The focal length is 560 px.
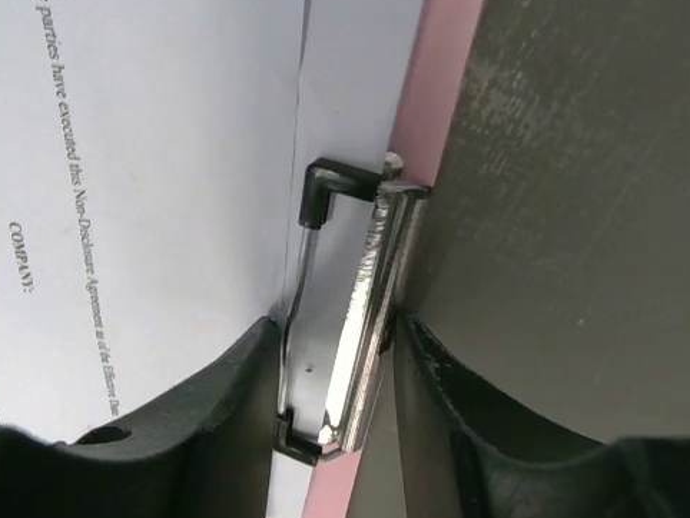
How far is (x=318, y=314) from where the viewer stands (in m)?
0.146

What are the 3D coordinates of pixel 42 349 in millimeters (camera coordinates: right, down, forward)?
(-85, 26, 159)

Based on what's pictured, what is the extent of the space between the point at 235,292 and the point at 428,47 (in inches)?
2.97

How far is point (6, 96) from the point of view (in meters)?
0.117

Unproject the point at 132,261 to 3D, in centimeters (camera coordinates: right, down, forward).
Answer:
(-5.3, 0.1, 14.1)

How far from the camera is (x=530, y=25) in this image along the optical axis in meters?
0.108

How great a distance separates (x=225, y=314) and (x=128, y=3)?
7.7cm

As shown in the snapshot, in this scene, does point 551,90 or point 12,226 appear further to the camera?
point 12,226

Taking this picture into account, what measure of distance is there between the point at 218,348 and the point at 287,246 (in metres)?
0.041

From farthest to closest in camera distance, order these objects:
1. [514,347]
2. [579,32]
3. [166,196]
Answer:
[514,347] → [166,196] → [579,32]

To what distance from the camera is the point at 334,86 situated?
11.5 centimetres

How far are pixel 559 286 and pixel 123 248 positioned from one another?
11.0cm

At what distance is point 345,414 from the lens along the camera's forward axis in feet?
0.516

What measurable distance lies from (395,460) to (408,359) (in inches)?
3.36

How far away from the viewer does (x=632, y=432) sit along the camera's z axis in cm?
17.5

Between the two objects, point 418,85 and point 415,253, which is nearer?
point 418,85

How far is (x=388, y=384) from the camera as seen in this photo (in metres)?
0.163

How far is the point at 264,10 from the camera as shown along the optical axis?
107 mm

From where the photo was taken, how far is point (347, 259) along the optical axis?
0.136 metres

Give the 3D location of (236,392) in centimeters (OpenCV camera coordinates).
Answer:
(-1.7, 2.2, 9.1)

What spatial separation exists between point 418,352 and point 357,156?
0.144 ft

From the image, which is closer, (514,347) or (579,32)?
(579,32)

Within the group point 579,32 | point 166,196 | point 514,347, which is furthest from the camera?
point 514,347
